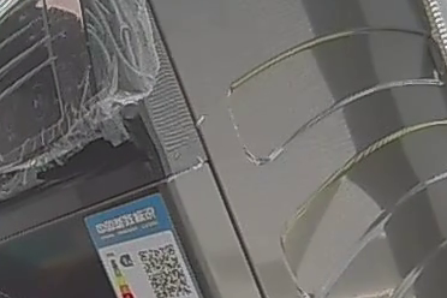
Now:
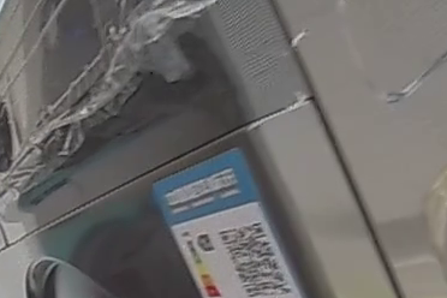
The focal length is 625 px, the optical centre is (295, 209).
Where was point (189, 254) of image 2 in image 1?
[111, 269]
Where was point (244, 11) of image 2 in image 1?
[166, 99]
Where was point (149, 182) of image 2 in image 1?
[81, 216]
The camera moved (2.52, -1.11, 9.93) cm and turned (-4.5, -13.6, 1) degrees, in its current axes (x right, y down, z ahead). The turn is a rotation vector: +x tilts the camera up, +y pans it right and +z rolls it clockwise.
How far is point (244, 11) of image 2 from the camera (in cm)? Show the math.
Match in image 1: (166, 99)
Lens distortion: too large to triangulate
Depth by eye ≈ 20.3 cm
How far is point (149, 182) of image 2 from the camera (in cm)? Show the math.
Match in image 1: (81, 216)
Lens distortion: too large to triangulate
Depth by eye ≈ 25.6 cm
